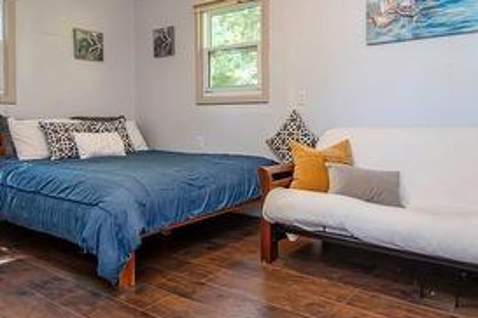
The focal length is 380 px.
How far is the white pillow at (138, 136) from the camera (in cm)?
405.9
